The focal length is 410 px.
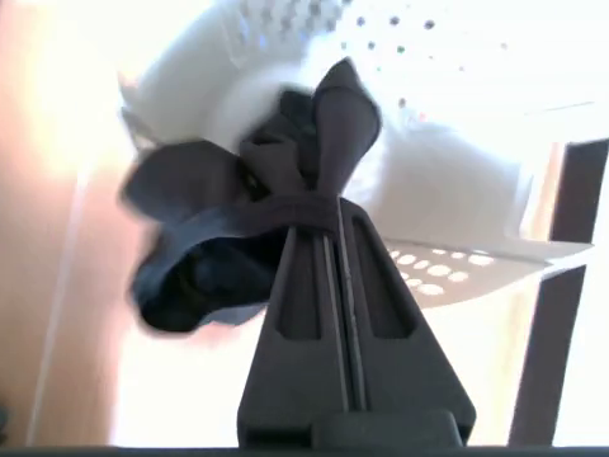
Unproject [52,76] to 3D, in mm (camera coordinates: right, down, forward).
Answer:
(-377, -227, 612)

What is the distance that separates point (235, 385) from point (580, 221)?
0.67 meters

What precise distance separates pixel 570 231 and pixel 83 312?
849mm

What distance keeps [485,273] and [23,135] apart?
651mm

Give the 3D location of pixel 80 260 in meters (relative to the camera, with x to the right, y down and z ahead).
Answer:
(-0.338, 0.049, 0.620)

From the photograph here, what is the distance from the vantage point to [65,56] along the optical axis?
0.62 m

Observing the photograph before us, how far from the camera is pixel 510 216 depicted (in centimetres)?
45.7

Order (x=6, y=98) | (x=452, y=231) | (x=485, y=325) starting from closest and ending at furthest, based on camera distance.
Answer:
(x=452, y=231), (x=6, y=98), (x=485, y=325)

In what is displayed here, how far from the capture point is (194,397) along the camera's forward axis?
0.65 m

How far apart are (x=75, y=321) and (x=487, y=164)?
2.031ft

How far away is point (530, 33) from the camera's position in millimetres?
431

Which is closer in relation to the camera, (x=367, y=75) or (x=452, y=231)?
(x=452, y=231)

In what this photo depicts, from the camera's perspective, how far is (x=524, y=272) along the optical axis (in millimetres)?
394

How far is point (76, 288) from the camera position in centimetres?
61.9

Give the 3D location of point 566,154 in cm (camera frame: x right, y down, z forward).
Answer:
(50.7, -14.3, 80.3)

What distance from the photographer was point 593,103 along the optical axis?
39.3 cm

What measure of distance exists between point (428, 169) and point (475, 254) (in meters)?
0.19

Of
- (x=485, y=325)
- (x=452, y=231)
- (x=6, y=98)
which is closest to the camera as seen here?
(x=452, y=231)

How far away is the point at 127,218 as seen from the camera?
25.00 inches

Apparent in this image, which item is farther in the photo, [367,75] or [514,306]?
[514,306]

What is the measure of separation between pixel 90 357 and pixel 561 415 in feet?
2.57

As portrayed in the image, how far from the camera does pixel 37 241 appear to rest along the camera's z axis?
1.990ft

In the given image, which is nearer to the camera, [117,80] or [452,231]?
[452,231]
